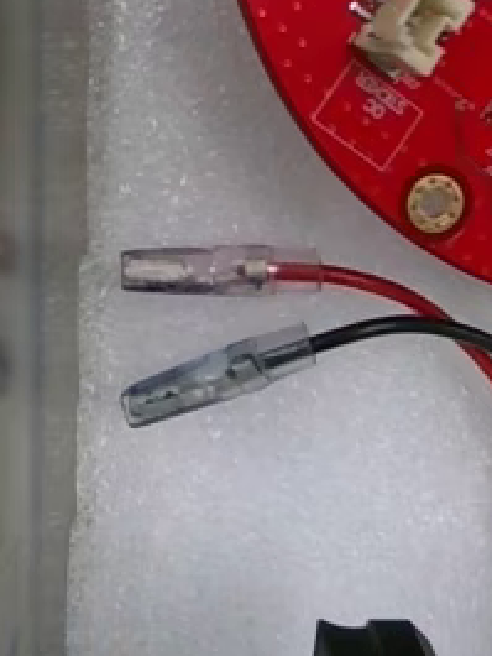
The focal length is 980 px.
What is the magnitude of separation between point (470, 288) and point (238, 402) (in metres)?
0.030

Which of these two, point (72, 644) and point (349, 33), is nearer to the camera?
point (349, 33)

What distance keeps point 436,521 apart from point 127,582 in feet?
0.128

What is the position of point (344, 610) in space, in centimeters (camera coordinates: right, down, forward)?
(1.2, 3.5, 13.3)

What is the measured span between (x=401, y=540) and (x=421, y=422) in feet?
0.054

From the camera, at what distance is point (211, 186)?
10.7 cm

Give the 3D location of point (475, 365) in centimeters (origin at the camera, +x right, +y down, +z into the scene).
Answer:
(2.7, 0.4, 12.2)

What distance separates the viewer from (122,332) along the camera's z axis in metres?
0.111

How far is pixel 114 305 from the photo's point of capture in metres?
0.110

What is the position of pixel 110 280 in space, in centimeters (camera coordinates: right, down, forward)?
(-1.5, -0.5, 10.8)

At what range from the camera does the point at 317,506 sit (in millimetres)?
126

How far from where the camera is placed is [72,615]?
0.410ft

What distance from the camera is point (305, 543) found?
12.8 centimetres

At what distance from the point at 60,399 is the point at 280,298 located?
0.028 metres

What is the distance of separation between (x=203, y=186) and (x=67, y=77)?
0.063 feet

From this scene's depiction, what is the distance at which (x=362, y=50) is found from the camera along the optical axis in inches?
3.53

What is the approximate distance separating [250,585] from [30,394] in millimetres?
41

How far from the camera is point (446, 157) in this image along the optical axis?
96 millimetres

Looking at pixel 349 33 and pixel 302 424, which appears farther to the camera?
pixel 302 424

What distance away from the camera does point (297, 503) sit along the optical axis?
0.125m

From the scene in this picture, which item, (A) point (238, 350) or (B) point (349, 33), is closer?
(B) point (349, 33)
